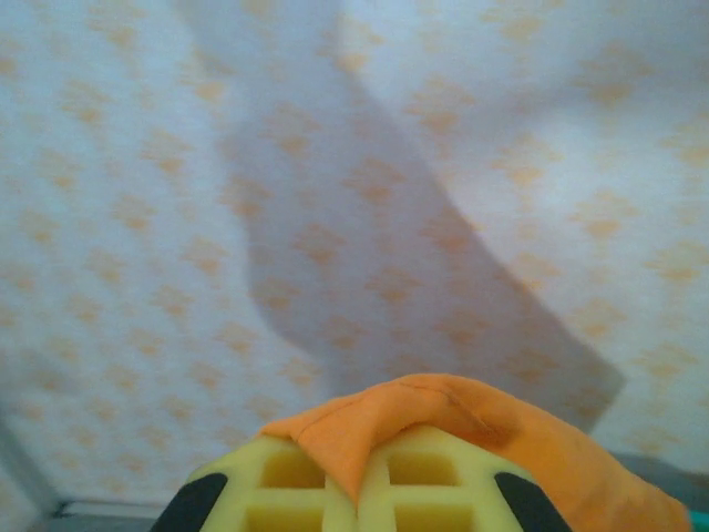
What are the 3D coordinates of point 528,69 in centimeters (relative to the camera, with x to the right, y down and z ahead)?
(14.3, -16.3, 36.3)

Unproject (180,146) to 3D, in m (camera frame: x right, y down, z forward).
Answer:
(-0.187, -0.121, 0.451)

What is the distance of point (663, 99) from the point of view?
356 millimetres

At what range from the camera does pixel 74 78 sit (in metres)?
0.43

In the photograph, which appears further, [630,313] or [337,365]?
[337,365]

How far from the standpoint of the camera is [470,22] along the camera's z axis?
35.5cm

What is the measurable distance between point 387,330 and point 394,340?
0.055ft

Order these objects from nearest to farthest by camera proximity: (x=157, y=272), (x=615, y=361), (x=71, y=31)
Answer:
(x=71, y=31) → (x=615, y=361) → (x=157, y=272)

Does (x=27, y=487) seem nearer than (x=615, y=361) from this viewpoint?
No

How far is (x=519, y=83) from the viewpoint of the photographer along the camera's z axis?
36.9cm

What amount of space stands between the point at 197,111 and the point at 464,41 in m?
0.26

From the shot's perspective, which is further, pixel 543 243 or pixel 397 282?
pixel 397 282

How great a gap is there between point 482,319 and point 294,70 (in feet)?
1.06

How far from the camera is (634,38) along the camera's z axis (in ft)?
1.12

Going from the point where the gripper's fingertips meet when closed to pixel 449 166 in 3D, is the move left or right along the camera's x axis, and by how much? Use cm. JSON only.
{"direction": "right", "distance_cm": 8.6}

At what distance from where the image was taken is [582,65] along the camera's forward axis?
35.5 centimetres

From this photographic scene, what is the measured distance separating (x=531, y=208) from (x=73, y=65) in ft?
1.56

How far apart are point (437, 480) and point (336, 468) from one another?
0.76 inches

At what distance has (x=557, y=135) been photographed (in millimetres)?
383

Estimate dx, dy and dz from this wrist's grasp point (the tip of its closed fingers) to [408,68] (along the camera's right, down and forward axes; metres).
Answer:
(0.043, -0.206, 0.286)

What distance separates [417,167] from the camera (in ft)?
1.37

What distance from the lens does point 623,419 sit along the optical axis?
0.52 metres

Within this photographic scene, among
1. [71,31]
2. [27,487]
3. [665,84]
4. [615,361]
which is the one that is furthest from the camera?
[27,487]

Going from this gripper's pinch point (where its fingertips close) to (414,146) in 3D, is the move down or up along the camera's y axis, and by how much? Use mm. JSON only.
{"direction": "up", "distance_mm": 144}

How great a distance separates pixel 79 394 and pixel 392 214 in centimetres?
58.6

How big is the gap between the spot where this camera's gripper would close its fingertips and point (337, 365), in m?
0.47

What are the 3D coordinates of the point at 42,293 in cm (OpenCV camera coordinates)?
(-43.2, 4.2, 58.6)
